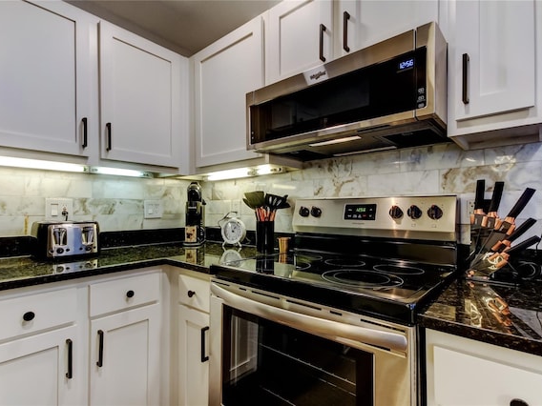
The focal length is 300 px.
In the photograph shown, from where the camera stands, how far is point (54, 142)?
1440 mm

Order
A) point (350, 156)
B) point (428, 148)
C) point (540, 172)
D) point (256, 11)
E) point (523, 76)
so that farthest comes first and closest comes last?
point (256, 11) → point (350, 156) → point (428, 148) → point (540, 172) → point (523, 76)

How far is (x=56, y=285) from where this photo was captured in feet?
3.95

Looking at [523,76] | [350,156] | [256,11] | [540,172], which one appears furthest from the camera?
[256,11]

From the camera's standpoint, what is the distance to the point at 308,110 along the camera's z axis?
131cm

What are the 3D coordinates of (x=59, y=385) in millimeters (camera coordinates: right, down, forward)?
(-847, 731, 1204)

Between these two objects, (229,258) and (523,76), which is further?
(229,258)

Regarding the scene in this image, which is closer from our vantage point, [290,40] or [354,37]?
[354,37]

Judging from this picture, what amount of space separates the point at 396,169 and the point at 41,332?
1.63 meters

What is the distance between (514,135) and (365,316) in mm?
862

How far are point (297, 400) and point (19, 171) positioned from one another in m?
1.73

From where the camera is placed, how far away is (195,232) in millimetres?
2052

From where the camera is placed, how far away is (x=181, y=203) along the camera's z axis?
2.34 m

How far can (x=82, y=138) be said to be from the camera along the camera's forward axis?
153 centimetres

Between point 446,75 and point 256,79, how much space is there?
91cm

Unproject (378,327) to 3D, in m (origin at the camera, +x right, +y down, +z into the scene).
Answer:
(0.28, 0.32, 0.80)

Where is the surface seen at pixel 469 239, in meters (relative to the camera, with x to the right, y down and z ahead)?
(0.79, 0.15, 1.23)

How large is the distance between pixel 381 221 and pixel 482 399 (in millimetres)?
799

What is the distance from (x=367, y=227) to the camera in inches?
56.3

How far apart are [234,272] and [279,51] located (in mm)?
1080

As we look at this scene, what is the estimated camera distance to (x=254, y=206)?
1.75 meters

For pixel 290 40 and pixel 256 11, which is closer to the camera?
pixel 290 40

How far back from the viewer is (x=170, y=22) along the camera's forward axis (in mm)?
2022
